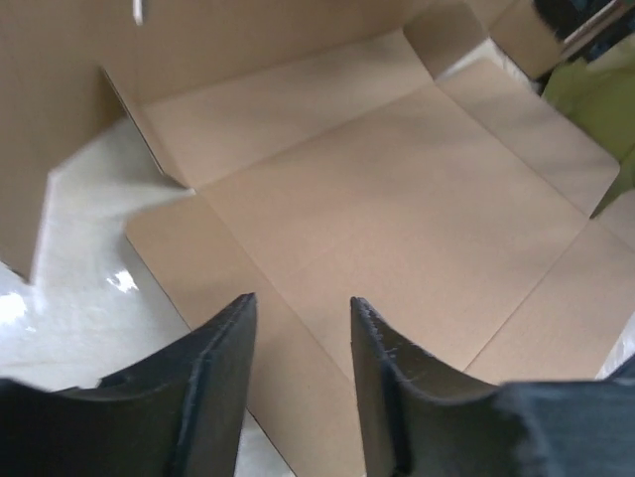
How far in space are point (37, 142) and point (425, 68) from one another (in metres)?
0.315

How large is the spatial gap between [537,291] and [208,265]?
0.230 m

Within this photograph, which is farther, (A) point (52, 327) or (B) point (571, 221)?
(B) point (571, 221)

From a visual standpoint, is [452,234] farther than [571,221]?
No

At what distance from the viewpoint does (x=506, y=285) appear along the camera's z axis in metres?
0.277

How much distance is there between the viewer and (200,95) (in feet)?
0.808

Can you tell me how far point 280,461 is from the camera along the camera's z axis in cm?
21.5

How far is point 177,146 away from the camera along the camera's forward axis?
0.231 metres

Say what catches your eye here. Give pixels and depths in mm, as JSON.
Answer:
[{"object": "paper box", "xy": [396, 199], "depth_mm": 281}]

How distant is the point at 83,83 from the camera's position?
0.180m

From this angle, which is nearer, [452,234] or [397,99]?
[452,234]

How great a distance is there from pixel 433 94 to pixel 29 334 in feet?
1.102

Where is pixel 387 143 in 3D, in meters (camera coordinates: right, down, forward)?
(0.049, -0.076, 0.299)

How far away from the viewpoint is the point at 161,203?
0.219 m

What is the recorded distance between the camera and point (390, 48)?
345 millimetres

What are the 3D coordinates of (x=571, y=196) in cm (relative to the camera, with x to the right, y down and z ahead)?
(21.2, -3.9, 32.7)

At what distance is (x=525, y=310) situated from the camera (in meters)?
0.271

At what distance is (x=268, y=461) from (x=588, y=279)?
0.266 m
